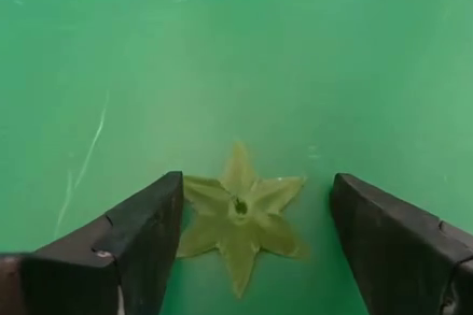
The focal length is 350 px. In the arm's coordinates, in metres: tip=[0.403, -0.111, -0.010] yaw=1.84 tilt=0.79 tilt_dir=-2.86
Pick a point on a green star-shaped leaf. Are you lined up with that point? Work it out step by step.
Green star-shaped leaf: pixel (238, 225)
Where the gripper would land if lowered vertically: (250, 192)
Offset right in the image ≈ -0.005 m
Offset up in the image ≈ -0.010 m
Image right, in the arm's axes = (cos(yaw), sin(yaw)) = (cos(1.84), sin(1.84)) = (-0.266, 0.964)
Image up, in the arm's axes = (-sin(yaw), cos(yaw)) = (-0.964, -0.266)
Move = offset right * image right + offset up * image up = -0.005 * (-0.266, 0.964) + (-0.010) * (-0.964, -0.266) = (0.011, -0.002) m
Target = tip + move = (0.403, -0.111) + (0.011, -0.002) = (0.414, -0.113) m
Distance to move = sqrt(0.011^2 + (-0.002)^2) = 0.011 m
Lined up (within 0.02 m)? 0.011 < 0.02, so yes
